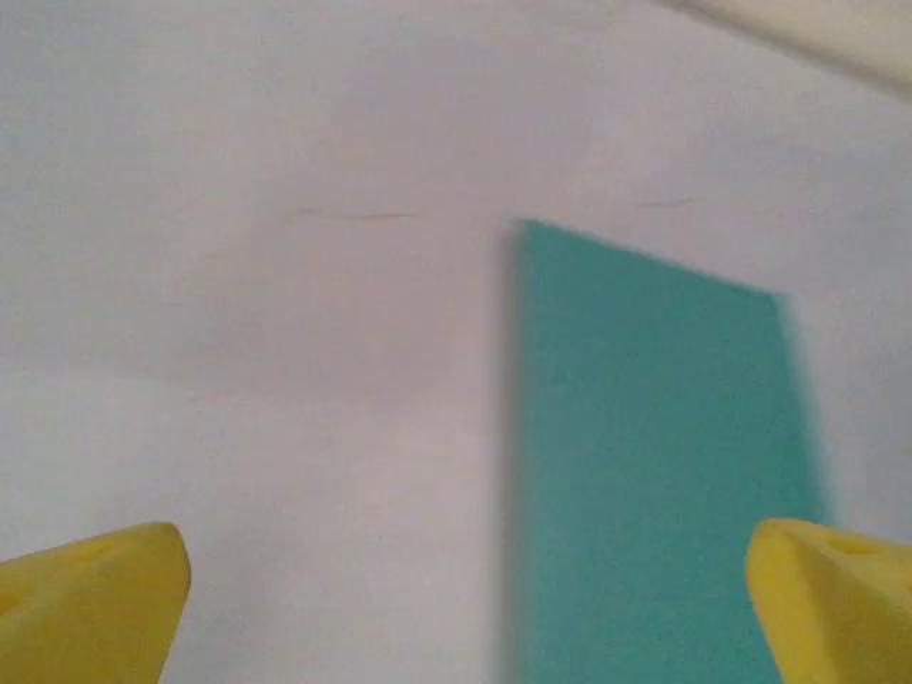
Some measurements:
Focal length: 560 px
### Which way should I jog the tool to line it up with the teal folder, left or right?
right

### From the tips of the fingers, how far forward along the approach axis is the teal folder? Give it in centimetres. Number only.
22.4

